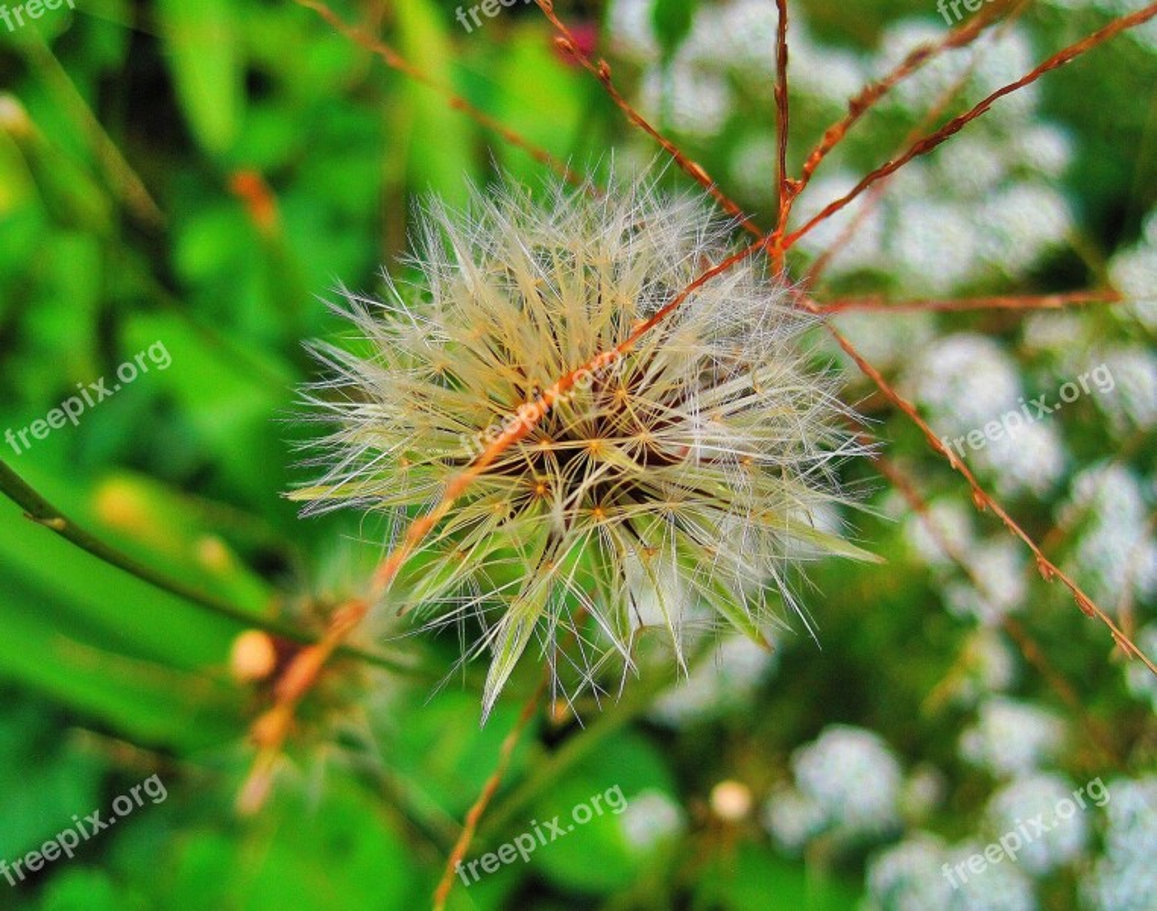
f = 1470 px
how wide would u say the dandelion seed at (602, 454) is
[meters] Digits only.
0.038
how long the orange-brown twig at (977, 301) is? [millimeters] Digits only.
20
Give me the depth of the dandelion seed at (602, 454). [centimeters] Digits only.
9.6
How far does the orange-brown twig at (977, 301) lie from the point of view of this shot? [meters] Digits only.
0.094
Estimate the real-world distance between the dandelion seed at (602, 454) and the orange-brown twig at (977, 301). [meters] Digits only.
0.026
